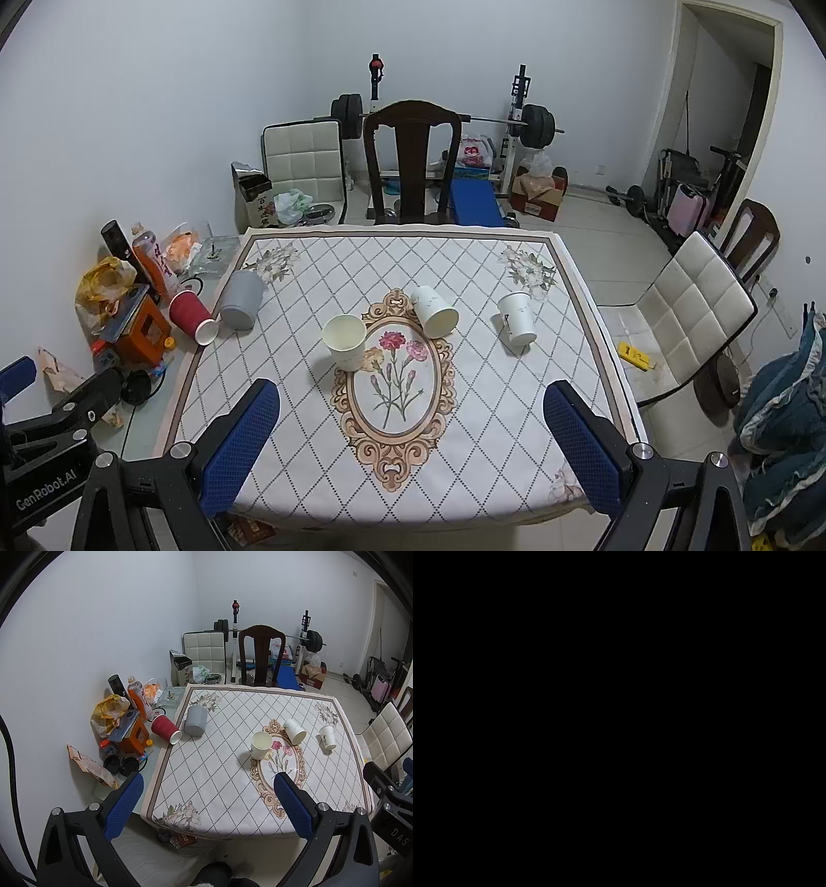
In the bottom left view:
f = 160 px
Looking at the dark wooden chair near (260,654) and the grey cup near (196,720), what sits nearer the lens is the grey cup.
The distance between the lens and the red cup near (166,729) is 60.9 cm.
The distance from the red cup near (166,729) to the grey cup near (196,720) is 12.3 cm.
As far as I can tell, the floral tablecloth near (219,783) is 51.4 cm from the camera.
